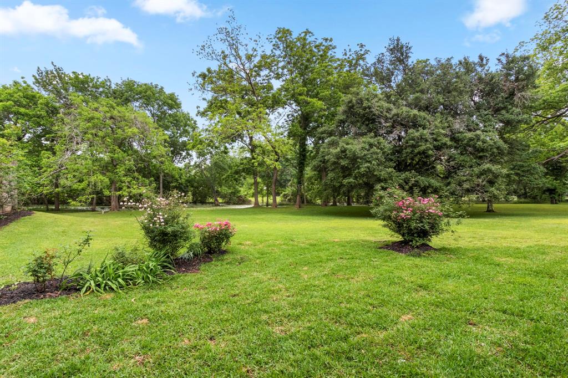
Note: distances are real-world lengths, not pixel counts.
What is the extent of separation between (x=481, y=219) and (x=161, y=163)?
23.6 m

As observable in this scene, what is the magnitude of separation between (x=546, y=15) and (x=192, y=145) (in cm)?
2367

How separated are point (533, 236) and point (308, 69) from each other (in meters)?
19.0

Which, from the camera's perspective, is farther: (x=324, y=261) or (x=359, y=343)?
(x=324, y=261)

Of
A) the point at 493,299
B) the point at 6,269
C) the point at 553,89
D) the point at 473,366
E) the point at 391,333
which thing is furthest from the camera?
the point at 553,89

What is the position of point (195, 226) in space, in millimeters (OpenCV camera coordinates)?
(-2180, 936, 5910)

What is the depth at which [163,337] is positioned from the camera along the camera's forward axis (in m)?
2.55

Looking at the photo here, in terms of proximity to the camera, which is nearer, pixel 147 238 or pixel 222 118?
pixel 147 238

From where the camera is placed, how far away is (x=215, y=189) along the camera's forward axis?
103ft

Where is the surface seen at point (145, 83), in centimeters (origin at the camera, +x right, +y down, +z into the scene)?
(-1439, -1095, 2484)

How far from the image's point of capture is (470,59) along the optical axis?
16.4m

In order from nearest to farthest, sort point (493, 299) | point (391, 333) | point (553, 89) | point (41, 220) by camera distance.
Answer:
1. point (391, 333)
2. point (493, 299)
3. point (41, 220)
4. point (553, 89)

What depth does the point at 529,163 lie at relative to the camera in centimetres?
1552

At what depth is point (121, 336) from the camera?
8.45 ft

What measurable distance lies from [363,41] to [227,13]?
11.3 m

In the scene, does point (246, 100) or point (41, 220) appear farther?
point (246, 100)

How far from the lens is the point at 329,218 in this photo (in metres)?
15.2

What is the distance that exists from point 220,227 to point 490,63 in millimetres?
20485

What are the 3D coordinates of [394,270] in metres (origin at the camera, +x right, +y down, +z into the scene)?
(2.10, 1.55, 4.55)

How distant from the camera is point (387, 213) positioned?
20.0 feet

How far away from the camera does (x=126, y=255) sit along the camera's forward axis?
454 centimetres

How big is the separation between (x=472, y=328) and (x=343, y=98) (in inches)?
664

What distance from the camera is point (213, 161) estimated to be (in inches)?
1123
